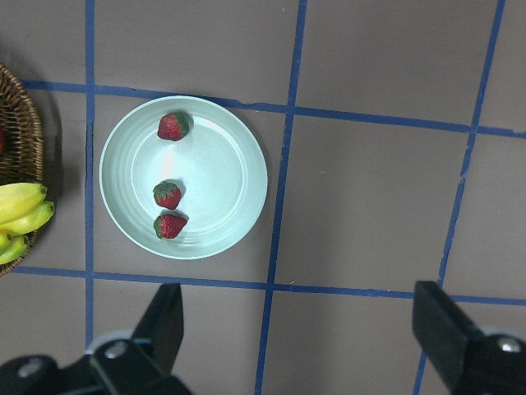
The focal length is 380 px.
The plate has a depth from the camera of 476 millimeters.
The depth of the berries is 458 millimeters.
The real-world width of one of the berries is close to 34 millimeters.
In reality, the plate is 198 millimeters wide.
